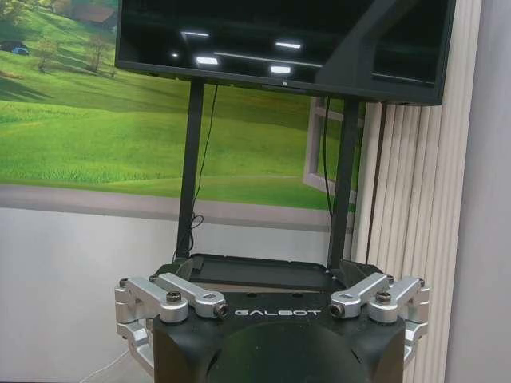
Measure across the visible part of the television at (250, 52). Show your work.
Real size ≈ 96.2 cm
Edge pixels: (116, 52), (447, 52)
Apparent size = 447 − 116 = 331 px
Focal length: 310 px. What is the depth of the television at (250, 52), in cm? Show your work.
Depth = focal length × real size ÷ apparent size = 310 × 96.2 ÷ 331 = 90.1 cm
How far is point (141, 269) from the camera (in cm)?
113.9
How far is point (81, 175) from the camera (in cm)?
109.4
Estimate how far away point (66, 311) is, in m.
1.123
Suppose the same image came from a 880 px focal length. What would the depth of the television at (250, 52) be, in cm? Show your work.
Depth = focal length × real size ÷ apparent size = 880 × 96.2 ÷ 331 = 255.8 cm
